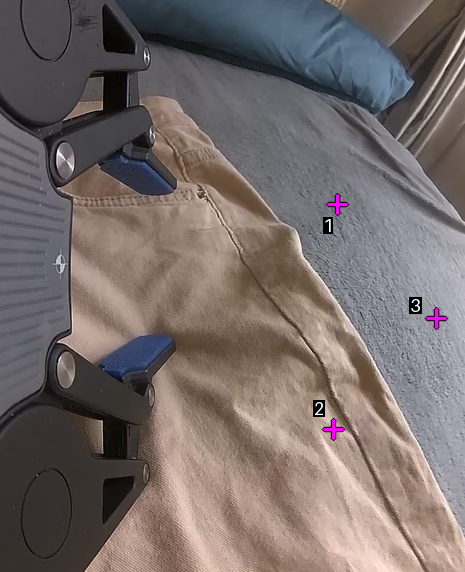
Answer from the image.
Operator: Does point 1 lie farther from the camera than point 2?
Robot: yes
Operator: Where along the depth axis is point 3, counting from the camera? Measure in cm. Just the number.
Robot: 24.2
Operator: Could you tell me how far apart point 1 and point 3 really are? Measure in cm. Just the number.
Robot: 12.3
